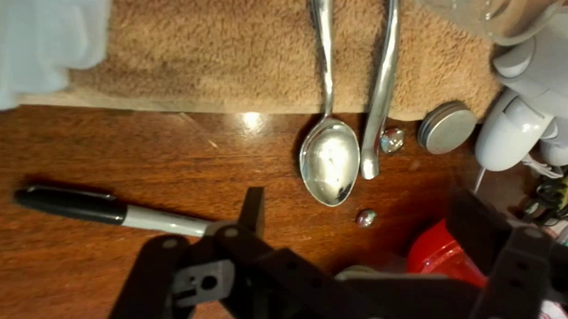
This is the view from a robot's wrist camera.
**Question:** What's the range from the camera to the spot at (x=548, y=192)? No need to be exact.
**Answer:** around 380 millimetres

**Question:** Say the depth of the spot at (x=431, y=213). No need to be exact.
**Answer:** around 328 millimetres

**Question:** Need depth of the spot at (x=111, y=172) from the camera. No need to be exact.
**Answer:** around 189 millimetres

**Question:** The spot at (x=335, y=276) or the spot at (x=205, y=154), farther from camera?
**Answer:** the spot at (x=335, y=276)

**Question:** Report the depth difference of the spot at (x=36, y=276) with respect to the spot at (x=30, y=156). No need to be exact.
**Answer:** around 37 millimetres

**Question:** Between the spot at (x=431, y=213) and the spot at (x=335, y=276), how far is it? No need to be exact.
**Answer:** around 111 millimetres

